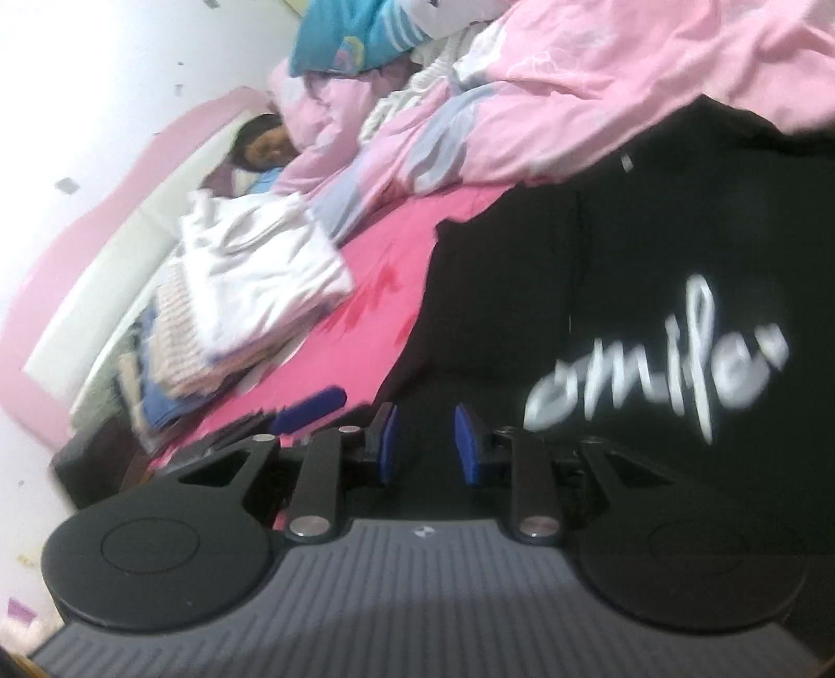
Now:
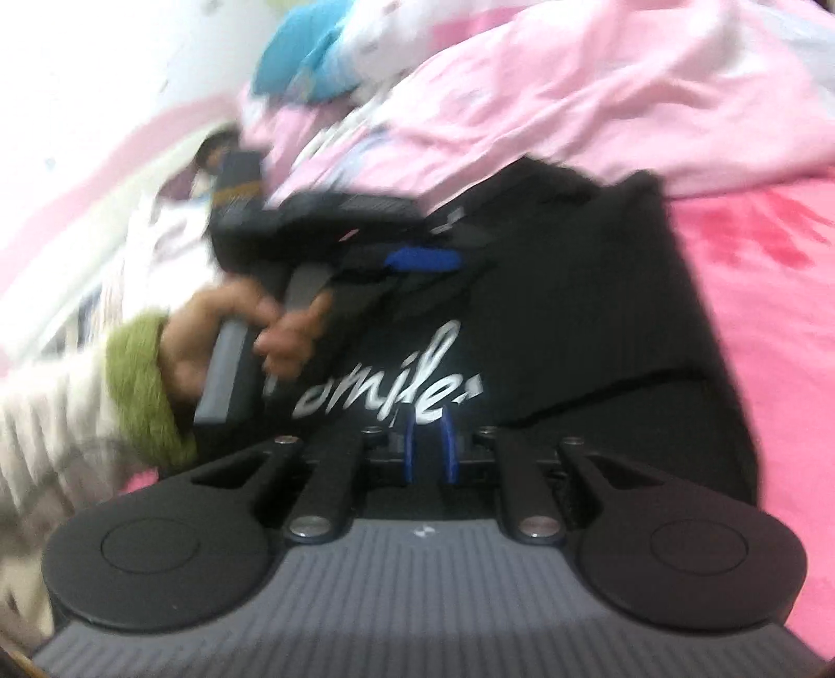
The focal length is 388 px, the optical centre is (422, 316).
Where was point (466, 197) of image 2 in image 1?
[638, 142]
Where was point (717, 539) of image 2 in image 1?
on the gripper
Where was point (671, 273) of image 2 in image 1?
out of view
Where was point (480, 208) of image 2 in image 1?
[655, 156]
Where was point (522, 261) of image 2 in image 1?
[745, 211]
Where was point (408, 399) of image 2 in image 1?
[702, 383]
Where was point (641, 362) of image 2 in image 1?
out of view
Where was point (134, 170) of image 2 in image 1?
[165, 177]
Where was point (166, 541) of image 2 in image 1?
on the gripper
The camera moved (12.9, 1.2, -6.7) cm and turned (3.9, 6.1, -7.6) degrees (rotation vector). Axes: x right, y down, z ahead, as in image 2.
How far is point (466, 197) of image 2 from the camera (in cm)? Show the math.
In image 1: (638, 142)
Lens distortion: too large to triangulate
Estimated depth ≈ 37.8 cm
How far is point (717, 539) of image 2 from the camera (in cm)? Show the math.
In image 1: it moves with the camera, so can't triangulate
Estimated depth ≈ 4.2 cm
